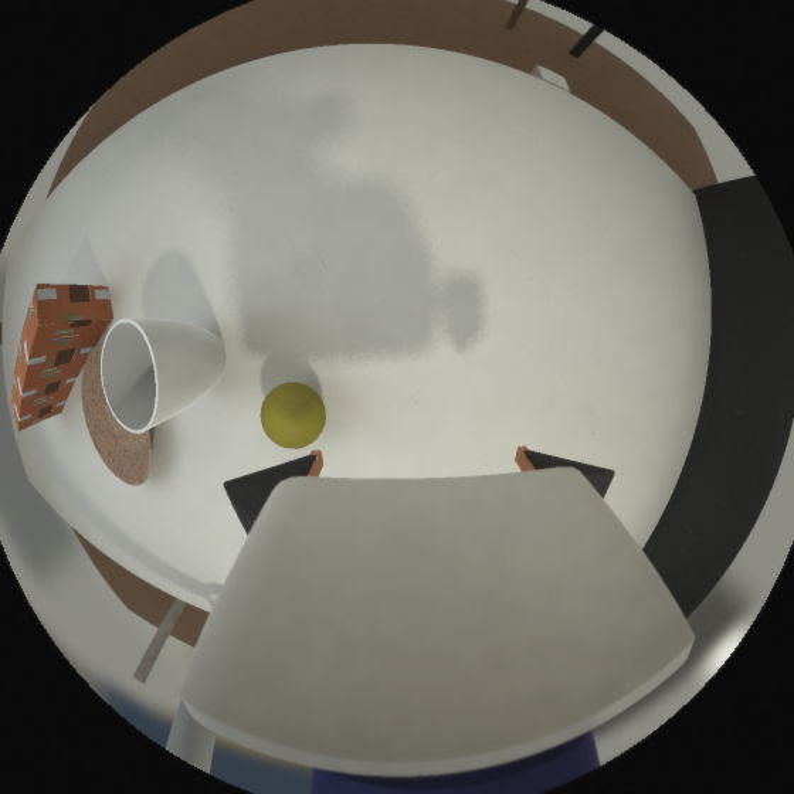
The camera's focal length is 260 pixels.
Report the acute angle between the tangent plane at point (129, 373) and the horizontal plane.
Approximately 88 degrees
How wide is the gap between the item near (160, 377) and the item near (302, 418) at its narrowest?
Approximately 0.041 m
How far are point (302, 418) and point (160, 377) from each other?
Approximately 0.082 m
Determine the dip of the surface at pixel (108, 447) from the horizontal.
Approximately 39 degrees
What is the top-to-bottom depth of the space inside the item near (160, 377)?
Approximately 0.080 m
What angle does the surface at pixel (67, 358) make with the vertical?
Approximately 0 degrees
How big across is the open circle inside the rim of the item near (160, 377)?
Approximately 0.059 m
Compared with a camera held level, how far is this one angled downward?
Approximately 76 degrees
